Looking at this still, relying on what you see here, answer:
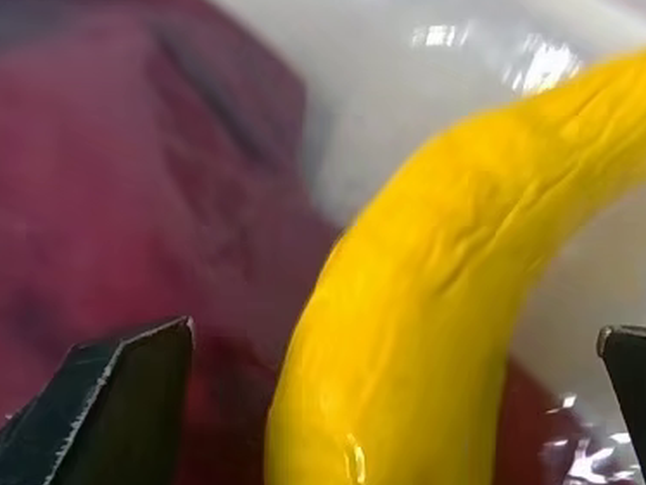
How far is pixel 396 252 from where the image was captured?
10.0cm

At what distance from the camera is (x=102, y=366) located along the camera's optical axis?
74 mm

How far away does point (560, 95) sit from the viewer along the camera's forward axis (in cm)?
12.7

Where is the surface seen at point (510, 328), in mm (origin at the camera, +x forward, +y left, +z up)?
(105, -29, -14)

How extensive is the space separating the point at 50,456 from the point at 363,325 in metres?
0.047

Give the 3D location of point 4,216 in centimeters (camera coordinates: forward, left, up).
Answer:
(11.5, 5.2, 0.4)

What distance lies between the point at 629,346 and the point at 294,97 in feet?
0.335

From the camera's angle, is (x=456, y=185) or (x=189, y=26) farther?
(x=189, y=26)

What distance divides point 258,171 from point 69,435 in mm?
83

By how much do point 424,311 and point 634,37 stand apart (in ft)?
0.436

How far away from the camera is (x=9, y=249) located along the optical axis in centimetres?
11.1

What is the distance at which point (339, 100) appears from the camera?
186 millimetres

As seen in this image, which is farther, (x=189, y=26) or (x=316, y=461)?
(x=189, y=26)

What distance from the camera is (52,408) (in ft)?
0.224

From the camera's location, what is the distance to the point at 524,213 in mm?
107

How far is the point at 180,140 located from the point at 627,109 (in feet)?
0.273

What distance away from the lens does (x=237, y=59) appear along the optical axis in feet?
0.529

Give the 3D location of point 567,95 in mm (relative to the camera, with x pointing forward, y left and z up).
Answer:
(126, -45, 27)

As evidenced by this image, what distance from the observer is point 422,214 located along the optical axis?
0.340 feet

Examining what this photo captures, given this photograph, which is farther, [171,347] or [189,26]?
[189,26]

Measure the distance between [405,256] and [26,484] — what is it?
5.9cm
